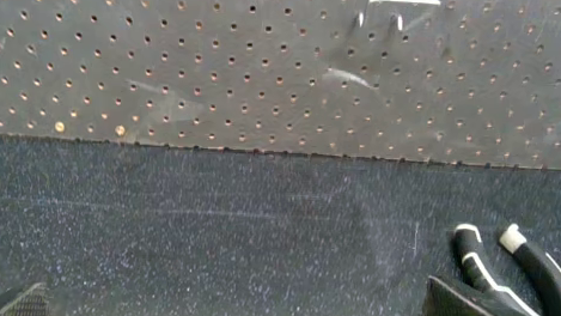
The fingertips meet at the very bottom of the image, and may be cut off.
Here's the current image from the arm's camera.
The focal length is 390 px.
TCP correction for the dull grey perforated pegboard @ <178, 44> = Left 52 millimeters and up 21 millimeters.
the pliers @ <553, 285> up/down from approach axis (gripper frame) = Down 100 millimeters.
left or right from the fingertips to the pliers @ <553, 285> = Right.
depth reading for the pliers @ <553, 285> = 237 millimeters.
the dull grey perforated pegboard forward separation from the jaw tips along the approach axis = 230 millimeters.
